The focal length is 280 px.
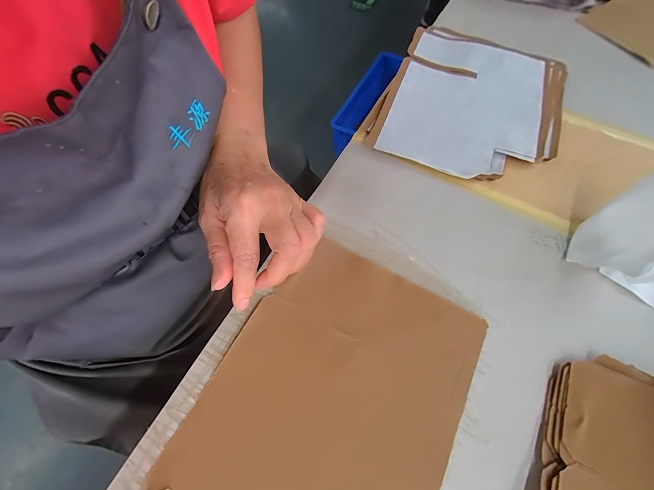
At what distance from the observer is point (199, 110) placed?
20.3cm

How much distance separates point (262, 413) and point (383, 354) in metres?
0.11

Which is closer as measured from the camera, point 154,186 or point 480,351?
point 154,186

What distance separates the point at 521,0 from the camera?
0.45 metres

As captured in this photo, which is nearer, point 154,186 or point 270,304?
point 154,186

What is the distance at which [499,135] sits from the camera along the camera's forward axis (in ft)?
1.09

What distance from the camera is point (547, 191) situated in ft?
1.01

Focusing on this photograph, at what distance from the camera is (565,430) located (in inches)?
8.47

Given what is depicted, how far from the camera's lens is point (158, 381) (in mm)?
329

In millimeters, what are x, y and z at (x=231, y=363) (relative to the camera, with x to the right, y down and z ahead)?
(-82, 102, 244)

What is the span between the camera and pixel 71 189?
0.16 m

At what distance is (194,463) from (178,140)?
0.24 m

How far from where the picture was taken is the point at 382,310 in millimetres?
260

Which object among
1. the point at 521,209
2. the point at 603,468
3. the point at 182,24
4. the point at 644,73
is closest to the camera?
the point at 182,24

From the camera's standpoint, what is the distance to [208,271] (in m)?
0.29

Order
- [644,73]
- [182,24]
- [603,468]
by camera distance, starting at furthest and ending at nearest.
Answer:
[644,73]
[603,468]
[182,24]

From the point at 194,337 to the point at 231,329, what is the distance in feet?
0.26

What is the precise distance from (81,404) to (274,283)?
0.28 metres

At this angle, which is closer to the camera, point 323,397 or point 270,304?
point 323,397

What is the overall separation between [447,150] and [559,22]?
1.091 feet

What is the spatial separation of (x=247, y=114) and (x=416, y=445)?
0.32 m

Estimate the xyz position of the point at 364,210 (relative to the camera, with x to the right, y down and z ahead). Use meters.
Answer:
(0.041, -0.037, 0.306)

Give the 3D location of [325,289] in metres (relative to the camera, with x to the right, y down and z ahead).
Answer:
(-0.001, 0.042, 0.269)
